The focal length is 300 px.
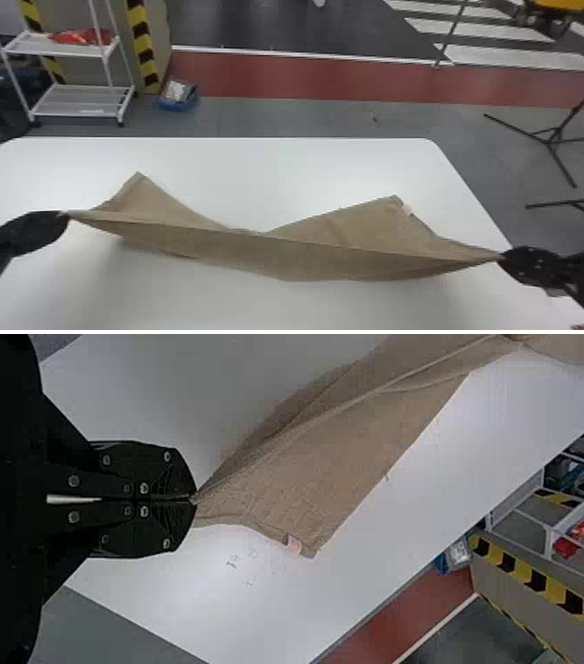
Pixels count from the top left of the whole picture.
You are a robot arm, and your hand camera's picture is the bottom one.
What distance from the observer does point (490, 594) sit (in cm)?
246.4

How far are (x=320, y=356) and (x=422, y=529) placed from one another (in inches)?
14.46

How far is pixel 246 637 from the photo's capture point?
18.69 inches

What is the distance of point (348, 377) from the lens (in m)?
0.359

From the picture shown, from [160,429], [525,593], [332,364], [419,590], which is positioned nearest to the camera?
[160,429]

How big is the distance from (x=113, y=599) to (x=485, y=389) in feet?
1.979

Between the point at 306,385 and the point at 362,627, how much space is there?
87.63 inches

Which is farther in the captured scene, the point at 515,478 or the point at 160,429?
the point at 515,478

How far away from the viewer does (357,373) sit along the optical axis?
36.0 cm

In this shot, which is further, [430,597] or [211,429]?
[430,597]

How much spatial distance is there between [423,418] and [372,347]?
12.6 cm

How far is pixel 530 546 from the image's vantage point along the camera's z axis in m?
1.973

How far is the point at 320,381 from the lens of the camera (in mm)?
352

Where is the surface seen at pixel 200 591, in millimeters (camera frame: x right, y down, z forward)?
(-129, 126, 399)

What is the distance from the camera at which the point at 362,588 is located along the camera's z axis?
54.6 cm

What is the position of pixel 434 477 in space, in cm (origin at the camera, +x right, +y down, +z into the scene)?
(23.4, -3.4, 50.5)

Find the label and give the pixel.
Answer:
[293, 543]

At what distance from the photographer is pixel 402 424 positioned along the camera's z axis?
410 mm
